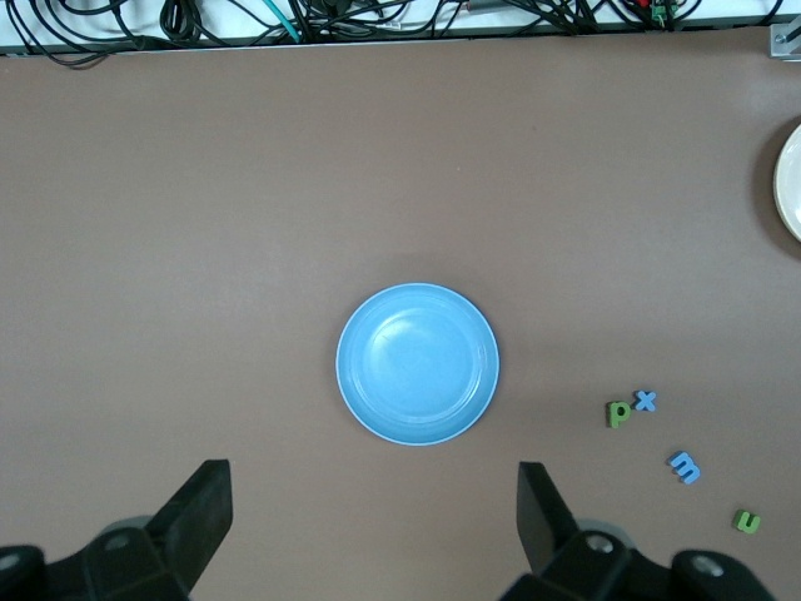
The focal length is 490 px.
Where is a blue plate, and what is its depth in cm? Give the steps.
Location: (418, 368)
Endpoints: (418, 283), (418, 445)
Apparent span = 445 - 283 = 162 px
Real span ≈ 19.9 cm
Depth = focal length · real span / apparent span = 490 · 19.9 / 162 = 60.2 cm
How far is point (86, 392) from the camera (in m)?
0.627
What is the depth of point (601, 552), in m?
0.101
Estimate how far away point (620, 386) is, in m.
0.617
